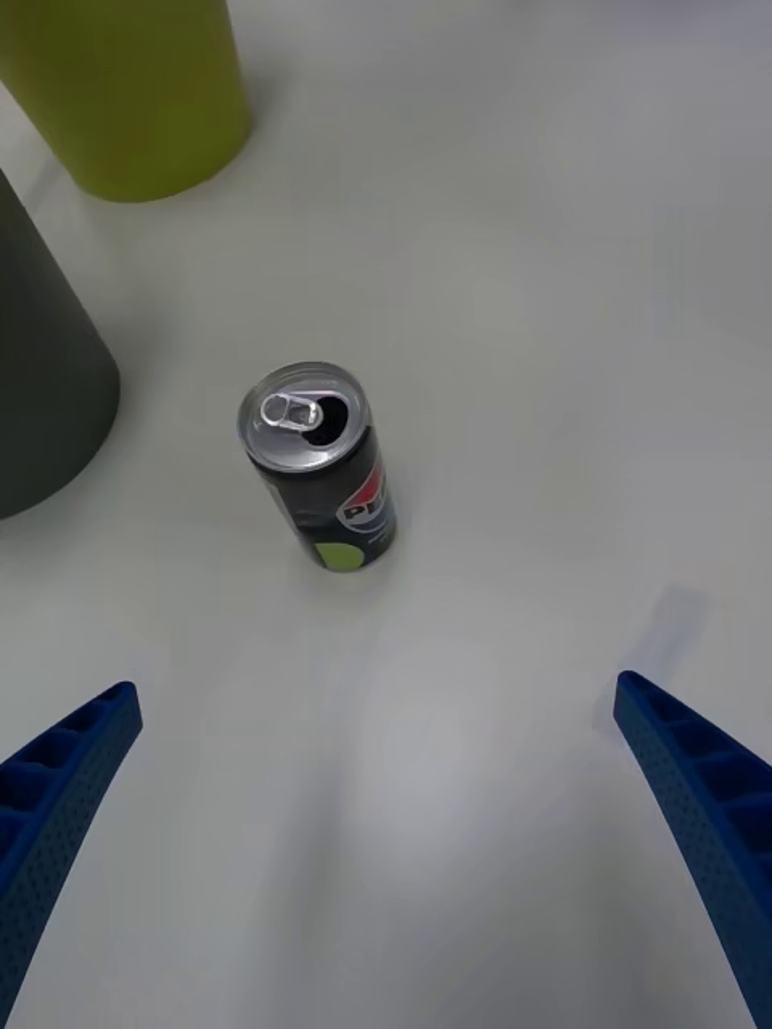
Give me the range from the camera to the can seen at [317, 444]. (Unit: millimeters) 242 millimeters.
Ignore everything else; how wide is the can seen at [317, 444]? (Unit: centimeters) 4.7 centimeters.
